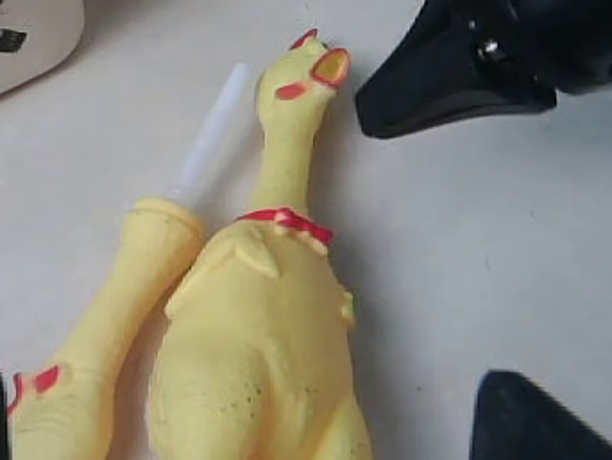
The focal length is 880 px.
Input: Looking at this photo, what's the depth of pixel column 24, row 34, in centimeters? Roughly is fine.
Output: 48 cm
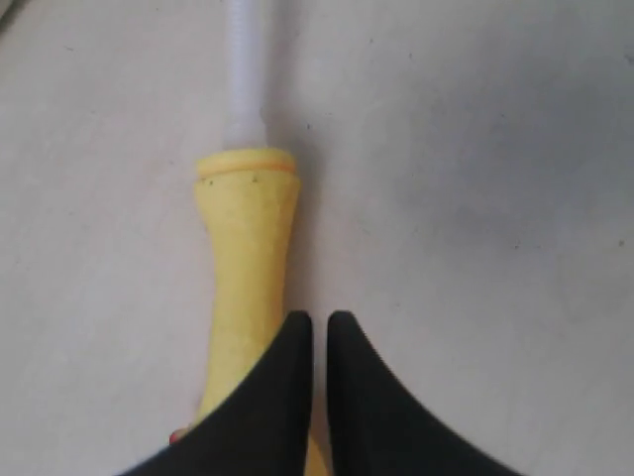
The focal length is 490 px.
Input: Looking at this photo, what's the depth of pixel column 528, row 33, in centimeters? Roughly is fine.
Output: 21 cm
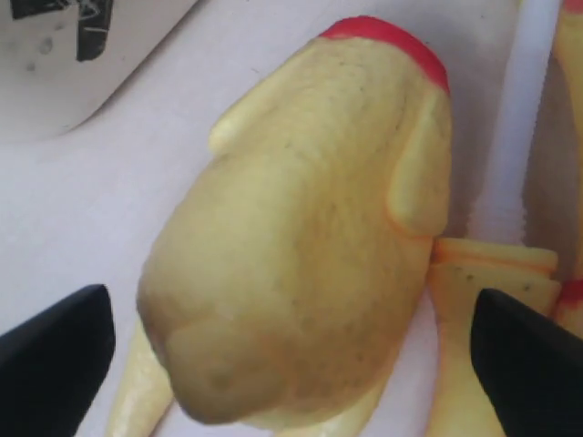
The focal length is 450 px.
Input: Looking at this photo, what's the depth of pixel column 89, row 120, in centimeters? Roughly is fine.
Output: 20 cm
